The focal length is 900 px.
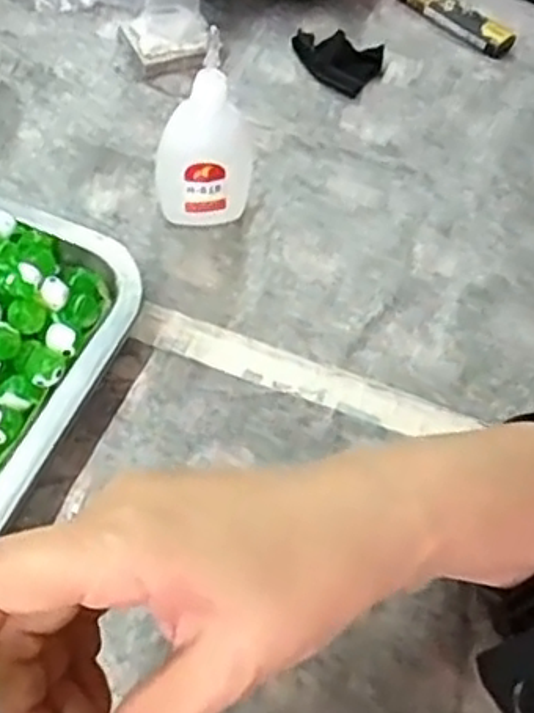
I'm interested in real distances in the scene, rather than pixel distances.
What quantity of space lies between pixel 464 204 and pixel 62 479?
244 millimetres

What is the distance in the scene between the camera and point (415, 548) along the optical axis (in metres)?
0.26

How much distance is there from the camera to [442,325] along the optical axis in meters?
0.41

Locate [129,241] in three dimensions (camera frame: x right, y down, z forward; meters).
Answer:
(-0.065, -0.055, 0.421)

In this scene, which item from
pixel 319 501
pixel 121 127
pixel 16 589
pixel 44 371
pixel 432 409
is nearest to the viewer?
pixel 16 589

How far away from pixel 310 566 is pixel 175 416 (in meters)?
0.14

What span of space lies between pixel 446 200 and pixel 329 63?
109 millimetres

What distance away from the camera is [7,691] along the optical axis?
0.774ft

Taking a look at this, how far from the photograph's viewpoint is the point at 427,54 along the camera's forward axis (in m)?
0.52

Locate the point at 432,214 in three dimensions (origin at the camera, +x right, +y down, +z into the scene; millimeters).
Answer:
(83, -72, 453)

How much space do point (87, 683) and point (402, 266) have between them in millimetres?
246

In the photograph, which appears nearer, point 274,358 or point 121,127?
point 274,358

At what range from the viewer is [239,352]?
0.39 meters

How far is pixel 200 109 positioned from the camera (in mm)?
387

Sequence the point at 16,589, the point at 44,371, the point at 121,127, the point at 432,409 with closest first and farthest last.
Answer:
the point at 16,589 → the point at 44,371 → the point at 432,409 → the point at 121,127

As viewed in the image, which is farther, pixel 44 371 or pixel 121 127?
pixel 121 127

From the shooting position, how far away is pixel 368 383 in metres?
0.39

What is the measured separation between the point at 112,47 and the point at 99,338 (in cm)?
21.2

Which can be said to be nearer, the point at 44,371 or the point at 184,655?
the point at 184,655

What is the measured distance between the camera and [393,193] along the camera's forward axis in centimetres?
45.7

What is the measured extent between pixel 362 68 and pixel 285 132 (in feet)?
0.22

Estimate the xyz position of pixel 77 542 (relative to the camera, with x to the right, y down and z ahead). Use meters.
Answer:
(-0.046, 0.045, 0.219)

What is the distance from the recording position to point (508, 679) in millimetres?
288
